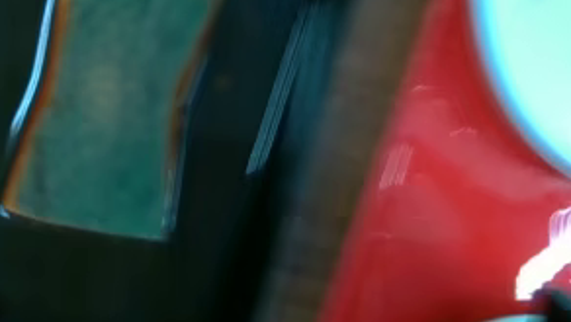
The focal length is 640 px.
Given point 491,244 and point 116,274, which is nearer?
point 116,274

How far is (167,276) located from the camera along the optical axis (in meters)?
0.240

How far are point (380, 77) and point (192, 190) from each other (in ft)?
0.291

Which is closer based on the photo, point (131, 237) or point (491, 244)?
point (131, 237)

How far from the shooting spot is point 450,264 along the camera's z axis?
0.908 ft

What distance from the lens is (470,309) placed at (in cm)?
28.1

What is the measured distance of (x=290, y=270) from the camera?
254 mm

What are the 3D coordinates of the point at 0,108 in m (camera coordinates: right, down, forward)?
(-0.099, -0.018, 0.218)

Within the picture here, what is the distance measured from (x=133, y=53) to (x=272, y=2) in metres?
0.057

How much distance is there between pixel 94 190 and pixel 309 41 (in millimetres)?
99

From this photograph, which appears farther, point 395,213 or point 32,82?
point 395,213

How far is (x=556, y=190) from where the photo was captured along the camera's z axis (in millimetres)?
290

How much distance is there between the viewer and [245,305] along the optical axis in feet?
0.819

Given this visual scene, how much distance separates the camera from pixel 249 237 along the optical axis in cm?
24.8

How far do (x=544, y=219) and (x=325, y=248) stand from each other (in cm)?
10.5

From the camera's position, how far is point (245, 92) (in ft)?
0.796

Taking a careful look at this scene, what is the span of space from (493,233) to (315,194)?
8.5cm

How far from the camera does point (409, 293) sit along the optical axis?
27.2cm

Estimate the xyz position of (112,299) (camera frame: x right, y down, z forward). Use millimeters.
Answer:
(-63, 50, 235)

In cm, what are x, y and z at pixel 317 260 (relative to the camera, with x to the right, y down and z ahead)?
(1.3, 3.9, 25.7)

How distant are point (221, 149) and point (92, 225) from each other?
0.054m
